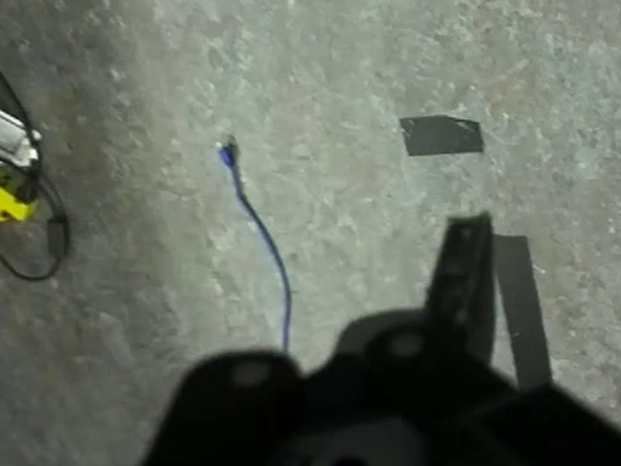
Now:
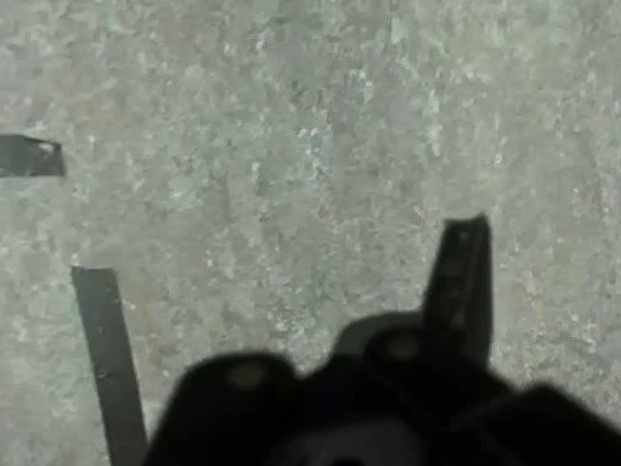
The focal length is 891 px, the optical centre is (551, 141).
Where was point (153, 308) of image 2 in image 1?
[561, 272]
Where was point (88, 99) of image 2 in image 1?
[502, 79]
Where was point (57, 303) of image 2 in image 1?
hidden
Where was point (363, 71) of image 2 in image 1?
out of view
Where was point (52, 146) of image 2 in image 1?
[472, 125]
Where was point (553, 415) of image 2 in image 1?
on the gripper
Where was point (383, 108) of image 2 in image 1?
out of view
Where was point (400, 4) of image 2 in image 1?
out of view
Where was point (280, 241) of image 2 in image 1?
out of view
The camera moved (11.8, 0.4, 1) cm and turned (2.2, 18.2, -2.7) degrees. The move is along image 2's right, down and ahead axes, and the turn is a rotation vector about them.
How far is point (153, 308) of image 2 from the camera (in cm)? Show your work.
Match in image 1: (561, 272)
Lens distortion: small
With the camera's turn undone = (561, 272) rotated by (-2.2, -18.2, 2.7) degrees = (261, 308)
Shift in x = 261 - 153 = 108 px
Pixels from centre = 261 - 551 = -290 px
Depth = (focal length · move right - pixels from centre · move ahead) / shift = (891 · 11.8 - (-290) · 1) / 108 = (10513.8 - (-290)) / 108 = 10803.8 / 108 = 100.0 cm
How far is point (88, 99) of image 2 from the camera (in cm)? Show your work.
Match in image 1: (502, 79)
Lens distortion: small
With the camera's turn undone = (502, 79) rotated by (-2.2, -18.2, 2.7) degrees = (206, 101)
Shift in x = 206 - 88 = 118 px
Pixels from centre = 206 - 551 = -345 px
Depth = (focal length · move right - pixels from centre · move ahead) / shift = (891 · 11.8 - (-345) · 1) / 118 = (10513.8 - (-345)) / 118 = 10858.8 / 118 = 92.0 cm
